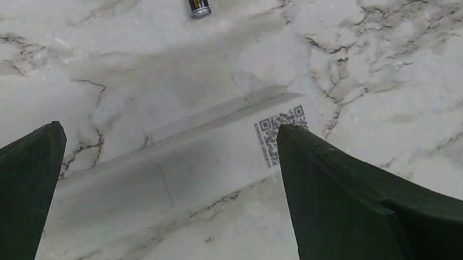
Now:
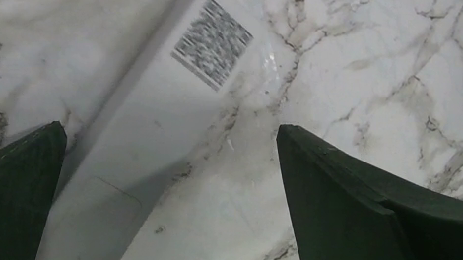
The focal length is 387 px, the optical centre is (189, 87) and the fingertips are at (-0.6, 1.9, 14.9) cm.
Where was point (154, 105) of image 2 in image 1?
[210, 137]
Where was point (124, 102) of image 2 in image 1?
[186, 133]
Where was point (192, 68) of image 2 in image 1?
[242, 110]
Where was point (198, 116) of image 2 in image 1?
[243, 150]
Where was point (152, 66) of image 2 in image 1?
[210, 107]
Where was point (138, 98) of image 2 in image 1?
[197, 131]
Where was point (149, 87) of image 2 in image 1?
[206, 123]
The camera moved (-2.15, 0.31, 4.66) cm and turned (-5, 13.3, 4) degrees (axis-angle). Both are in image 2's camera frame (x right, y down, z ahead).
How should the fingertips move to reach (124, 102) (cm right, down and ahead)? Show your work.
Match in image 1: (186, 133)
Lens distortion: small
With the camera's turn undone = (186, 133) rotated by (5, -13.3, -4) degrees = (97, 103)
Disparity in x = 97 - 124 = -27 px
Pixels from centre = 97 - 189 = -92 px
Depth = (focal length × move right - pixels from centre × move ahead) / disparity = (387 × (-2.15) - (-92) × 4.66) / (-27) = (-832.05 - (-428.72)) / (-27) = -403.33 / (-27) = 14.9 cm
Right of the camera = (x - centre x) × depth / focal length = (124 - 189) × 14.9 / 387 = -2.5 cm
Down from the camera = (y - centre y) × depth / focal length = (102 - 87) × 14.9 / 387 = 0.6 cm
From the fingertips = (right, down, depth) - fingertips = (-2.5, 0.6, 14.9) - (-0.6, 1.9, 14.9) = (-1.9, -1.3, 0.0) cm
Would the fingertips close on that exact spot? maybe
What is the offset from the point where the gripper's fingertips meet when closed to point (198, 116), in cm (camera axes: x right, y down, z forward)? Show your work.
Match in image 1: (243, 150)
Lens distortion: small
With the camera's turn undone = (243, 150) rotated by (5, -13.3, -4) degrees = (156, 115)
Disparity in x = 156 - 198 = -42 px
Pixels from centre = 156 - 189 = -33 px
Depth = (focal length × move right - pixels from centre × move ahead) / disparity = (387 × (-2.15) - (-33) × 4.66) / (-42) = (-832.05 - (-153.78)) / (-42) = -678.27 / (-42) = 16.1 cm
Right of the camera = (x - centre x) × depth / focal length = (198 - 189) × 16.1 / 387 = 0.4 cm
Down from the camera = (y - centre y) × depth / focal length = (116 - 87) × 16.1 / 387 = 1.2 cm
From the fingertips = (right, down, depth) - fingertips = (0.4, 1.2, 16.1) - (-0.6, 1.9, 14.9) = (1.0, -0.7, 1.2) cm
Would the fingertips close on that exact spot? maybe
